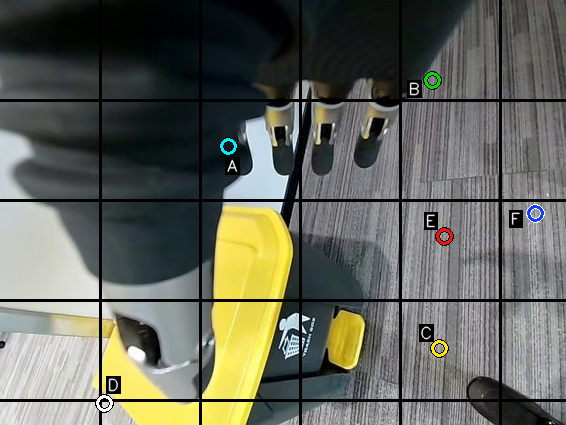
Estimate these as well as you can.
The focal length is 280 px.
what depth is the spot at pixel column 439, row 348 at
About 0.548 m
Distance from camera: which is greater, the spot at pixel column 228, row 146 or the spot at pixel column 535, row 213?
The spot at pixel column 535, row 213
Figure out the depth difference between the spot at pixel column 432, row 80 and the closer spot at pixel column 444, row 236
About 0.144 m
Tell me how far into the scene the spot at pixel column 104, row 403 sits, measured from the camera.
About 1.032 m
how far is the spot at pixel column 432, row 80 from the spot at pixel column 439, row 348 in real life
About 0.676 m
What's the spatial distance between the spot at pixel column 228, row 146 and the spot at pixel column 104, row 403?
About 1.335 m
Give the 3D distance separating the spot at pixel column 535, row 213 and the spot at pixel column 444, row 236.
About 0.159 m
